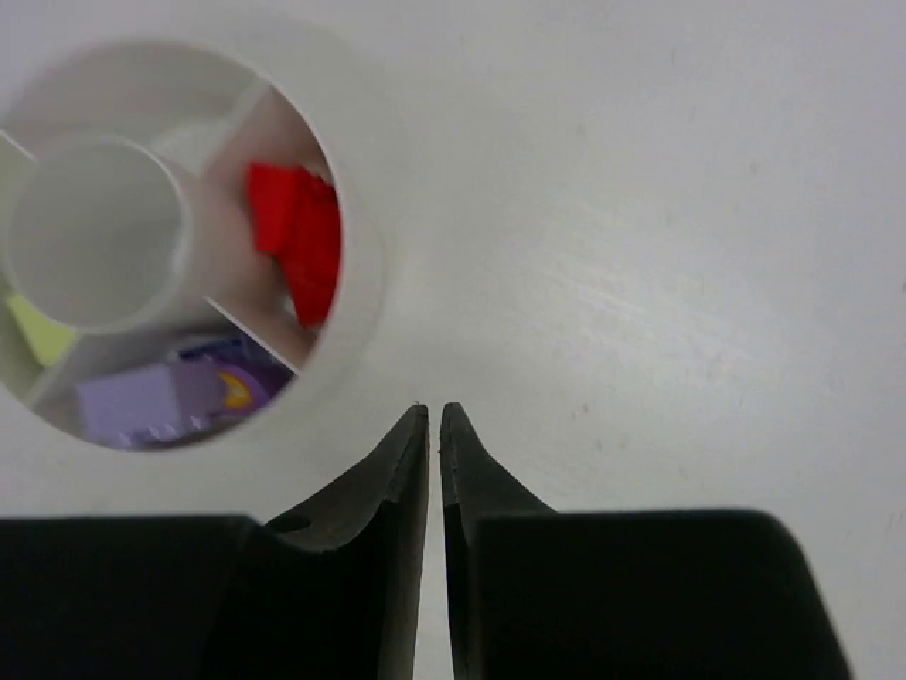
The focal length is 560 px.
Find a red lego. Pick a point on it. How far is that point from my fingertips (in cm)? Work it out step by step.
Where the fingertips would meet: at (436, 416), depth: about 14.9 cm
Red lego: at (293, 204), depth: about 20.9 cm
Ahead = object depth - fingertip depth = 20.9 - 14.9 = 6.0 cm
Right of the fingertips: about -5.6 cm
Down from the fingertips: about -7.1 cm
Total distance = sqrt(ahead^2 + right^2 + down^2) = sqrt(6.0^2 + (-5.6)^2 + (-7.1)^2) = 10.9 cm
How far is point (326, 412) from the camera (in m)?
0.287
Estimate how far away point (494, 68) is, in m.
0.277
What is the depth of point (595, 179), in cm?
27.5
